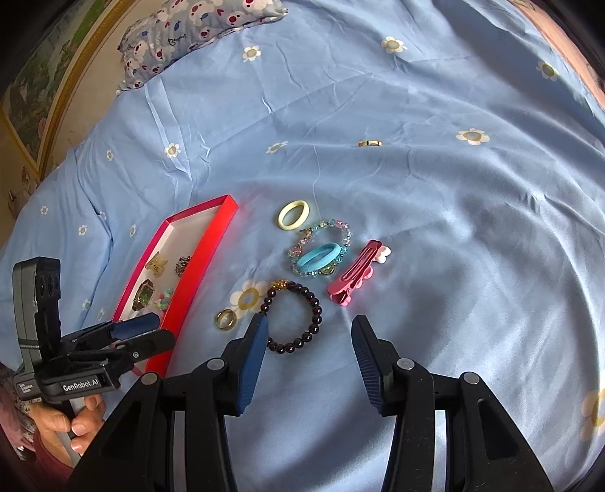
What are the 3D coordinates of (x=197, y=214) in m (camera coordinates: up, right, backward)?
(0.083, -0.203, -0.389)

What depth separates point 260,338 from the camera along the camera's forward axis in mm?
101

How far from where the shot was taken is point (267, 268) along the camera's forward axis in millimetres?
234

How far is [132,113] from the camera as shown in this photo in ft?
1.449

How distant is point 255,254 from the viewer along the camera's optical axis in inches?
10.09

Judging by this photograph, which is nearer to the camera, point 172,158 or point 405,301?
point 405,301

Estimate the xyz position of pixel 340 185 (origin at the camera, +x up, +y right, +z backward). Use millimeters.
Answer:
(81, 36, -243)

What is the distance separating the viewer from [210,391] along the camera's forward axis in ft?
0.202

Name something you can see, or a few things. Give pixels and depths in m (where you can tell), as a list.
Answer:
- dark bead bracelet (298, 318)
- small gold ring (369, 142)
- pink hair clip (355, 278): 0.169 m
- patterned pillow (197, 27)
- blue hair tie (320, 258)
- red-rimmed tray (204, 249): 0.287 m

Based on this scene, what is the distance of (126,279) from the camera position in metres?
0.450

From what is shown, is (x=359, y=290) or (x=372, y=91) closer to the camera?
(x=359, y=290)

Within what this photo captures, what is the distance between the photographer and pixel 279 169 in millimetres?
340

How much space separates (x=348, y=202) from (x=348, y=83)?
317 millimetres

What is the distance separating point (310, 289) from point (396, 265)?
72 mm

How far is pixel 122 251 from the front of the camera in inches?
23.79

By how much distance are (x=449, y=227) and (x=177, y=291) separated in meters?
0.288

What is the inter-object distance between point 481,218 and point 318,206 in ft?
0.531

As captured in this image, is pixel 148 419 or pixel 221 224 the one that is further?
pixel 221 224
